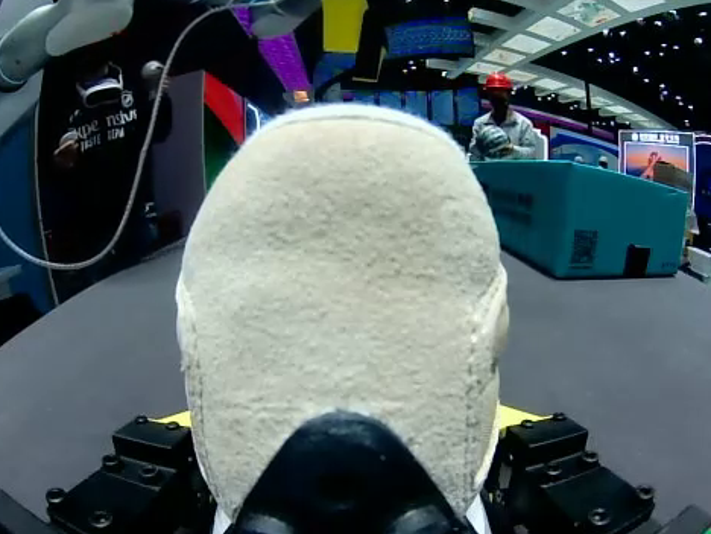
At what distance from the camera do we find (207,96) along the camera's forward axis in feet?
13.684

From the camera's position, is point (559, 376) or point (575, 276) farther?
point (575, 276)

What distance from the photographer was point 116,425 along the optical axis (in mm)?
119

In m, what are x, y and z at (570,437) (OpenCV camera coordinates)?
(0.056, 0.043, 0.061)

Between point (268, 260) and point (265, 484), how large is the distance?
3.9cm

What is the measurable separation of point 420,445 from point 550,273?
37.4 cm

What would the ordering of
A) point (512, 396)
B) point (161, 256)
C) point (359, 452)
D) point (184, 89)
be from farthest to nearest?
point (184, 89) → point (161, 256) → point (512, 396) → point (359, 452)

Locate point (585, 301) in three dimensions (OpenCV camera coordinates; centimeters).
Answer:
(23.5, 3.1, 26.7)

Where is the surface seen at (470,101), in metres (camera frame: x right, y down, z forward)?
(2.150, -3.147, 5.236)

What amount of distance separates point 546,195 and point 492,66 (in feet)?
21.997

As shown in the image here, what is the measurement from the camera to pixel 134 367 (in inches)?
6.81

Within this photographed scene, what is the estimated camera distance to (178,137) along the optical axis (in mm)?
4052

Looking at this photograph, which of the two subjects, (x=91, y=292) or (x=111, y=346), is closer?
(x=111, y=346)

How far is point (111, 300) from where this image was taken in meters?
0.285

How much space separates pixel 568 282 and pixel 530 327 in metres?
0.155

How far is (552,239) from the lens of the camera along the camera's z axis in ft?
1.117

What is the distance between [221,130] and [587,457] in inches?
216.62

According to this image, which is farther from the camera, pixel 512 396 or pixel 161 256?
pixel 161 256

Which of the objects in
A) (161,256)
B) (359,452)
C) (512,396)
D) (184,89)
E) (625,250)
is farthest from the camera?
(184,89)

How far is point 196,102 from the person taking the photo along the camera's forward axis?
404.0cm

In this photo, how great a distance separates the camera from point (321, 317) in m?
0.049

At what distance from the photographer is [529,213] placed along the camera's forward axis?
1.292 ft

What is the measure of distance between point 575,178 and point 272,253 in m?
0.370
